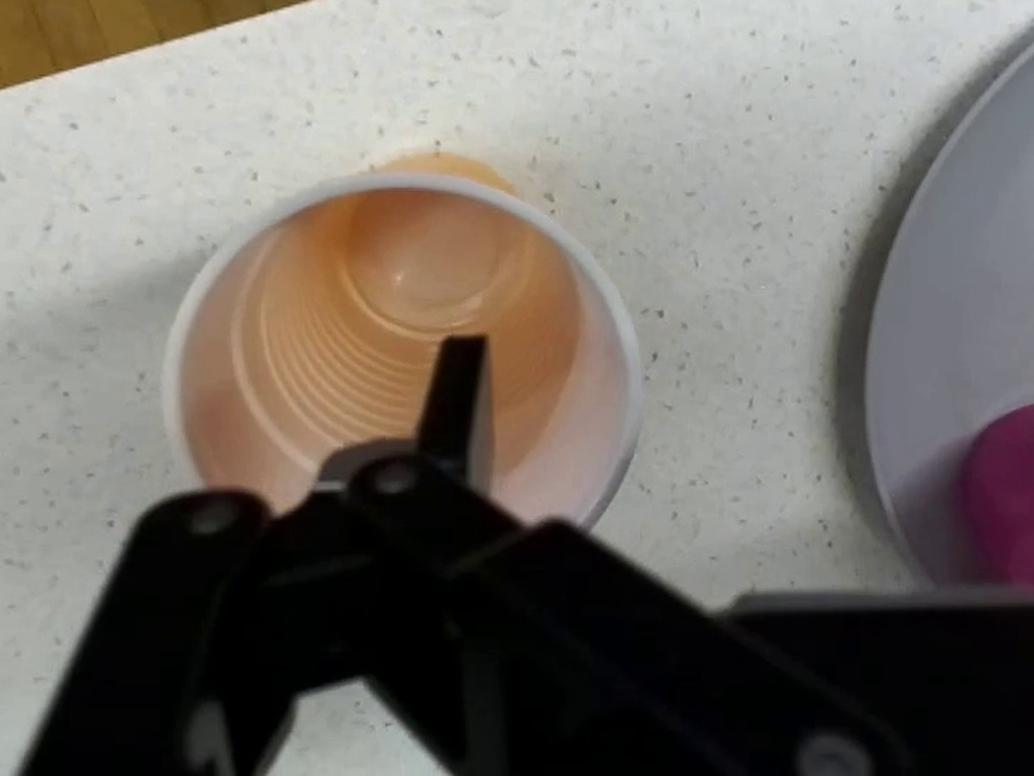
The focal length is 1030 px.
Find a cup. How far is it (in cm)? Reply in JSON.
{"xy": [400, 257], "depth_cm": 31.1}
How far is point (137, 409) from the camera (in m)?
0.321
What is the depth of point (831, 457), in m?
0.345
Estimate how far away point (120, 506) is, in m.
0.329
